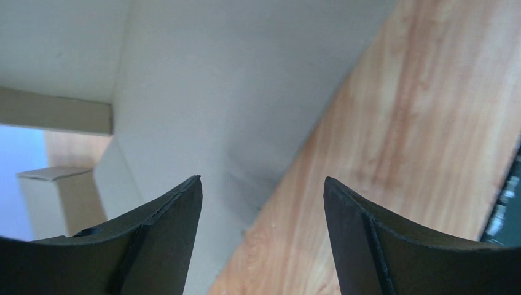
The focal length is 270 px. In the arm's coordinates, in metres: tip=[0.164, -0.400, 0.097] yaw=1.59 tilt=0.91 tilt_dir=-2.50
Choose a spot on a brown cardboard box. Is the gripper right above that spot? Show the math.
Brown cardboard box: pixel (58, 187)
Going straight down, the gripper lands at: (323, 156)
Gap right in the image: about -0.376 m
Gap up in the image: about -0.089 m
Image right, in the arm's axes = (cos(yaw), sin(yaw)) = (cos(1.59), sin(1.59)) = (-0.019, 1.000)
Image up, in the arm's axes = (-sin(yaw), cos(yaw)) = (-1.000, -0.019)
Move = gap right * image right + gap up * image up = -0.376 * (-0.019, 1.000) + (-0.089) * (-1.000, -0.019) = (0.096, -0.374) m
Goal = tip + move = (0.164, -0.400) + (0.096, -0.374) = (0.260, -0.774) m
Distance to move = sqrt(0.096^2 + (-0.374)^2) = 0.386 m
Lined up (within 0.02 m)? 0.386 >= 0.02, so no
